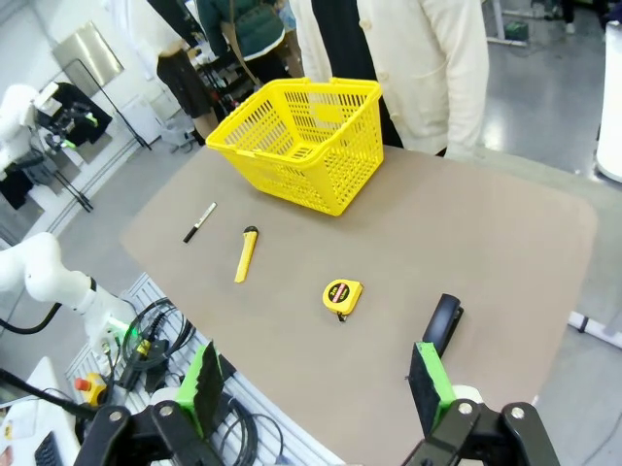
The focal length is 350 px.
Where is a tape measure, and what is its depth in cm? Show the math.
Position in the image: (342, 293)
Opposite edges: (333, 312), (348, 280)
Size in the image = sqrt((348 - 333)^2 + (312 - 280)^2) = 35 px
Physical size: about 5.9 cm
Distance = focal length * physical size / size in the image = 350 * 5.9 / 35 = 59.0 cm
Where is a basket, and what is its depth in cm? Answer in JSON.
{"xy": [303, 140], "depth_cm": 91.0}
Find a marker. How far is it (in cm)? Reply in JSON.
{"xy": [210, 209], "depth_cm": 104.3}
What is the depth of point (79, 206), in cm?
368.9
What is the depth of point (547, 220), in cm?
49.9
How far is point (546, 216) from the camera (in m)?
0.50
